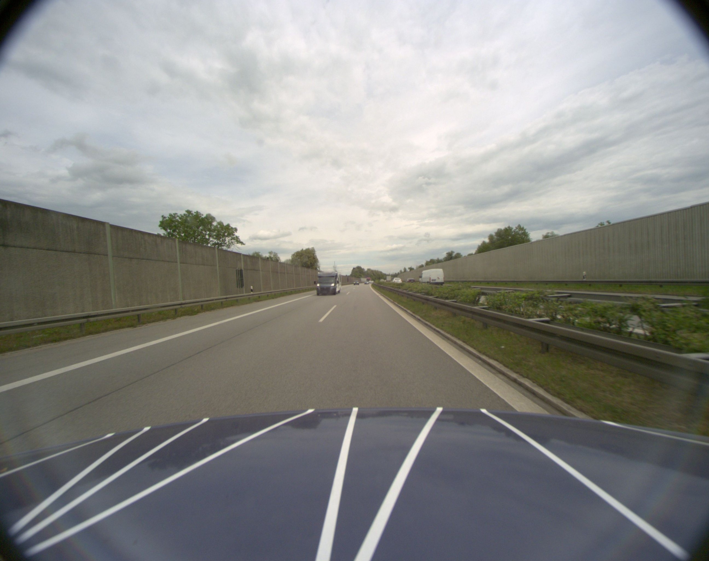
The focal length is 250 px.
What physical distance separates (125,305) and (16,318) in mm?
3529

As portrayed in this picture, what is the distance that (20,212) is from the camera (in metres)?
7.83

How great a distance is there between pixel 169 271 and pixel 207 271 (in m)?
3.36

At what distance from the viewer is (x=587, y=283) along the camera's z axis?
17253 millimetres

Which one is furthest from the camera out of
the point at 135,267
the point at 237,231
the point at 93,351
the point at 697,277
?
the point at 237,231

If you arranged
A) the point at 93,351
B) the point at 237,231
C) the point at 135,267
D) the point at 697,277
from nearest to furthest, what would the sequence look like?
the point at 93,351
the point at 135,267
the point at 697,277
the point at 237,231

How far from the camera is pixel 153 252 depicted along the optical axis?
12.9 metres

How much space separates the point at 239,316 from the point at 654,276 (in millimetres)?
23745

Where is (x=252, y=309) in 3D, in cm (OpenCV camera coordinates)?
(-634, 161, 1528)

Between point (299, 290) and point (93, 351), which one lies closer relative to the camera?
point (93, 351)

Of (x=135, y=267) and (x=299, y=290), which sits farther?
(x=299, y=290)

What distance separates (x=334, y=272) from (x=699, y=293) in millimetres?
26146

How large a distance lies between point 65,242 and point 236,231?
135 feet

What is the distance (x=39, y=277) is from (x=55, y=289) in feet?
1.83

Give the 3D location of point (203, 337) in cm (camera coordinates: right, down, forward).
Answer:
(-475, 170, 777)

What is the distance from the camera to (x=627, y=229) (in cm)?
1603

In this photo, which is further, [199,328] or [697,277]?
[697,277]

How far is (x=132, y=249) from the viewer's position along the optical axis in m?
11.6

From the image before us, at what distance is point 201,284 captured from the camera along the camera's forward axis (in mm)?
16506

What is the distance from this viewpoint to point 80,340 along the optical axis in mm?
7649

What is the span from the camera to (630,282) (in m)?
14.3

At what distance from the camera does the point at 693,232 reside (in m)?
12.9

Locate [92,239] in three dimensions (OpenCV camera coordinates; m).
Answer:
(-10.50, -1.73, 9.93)
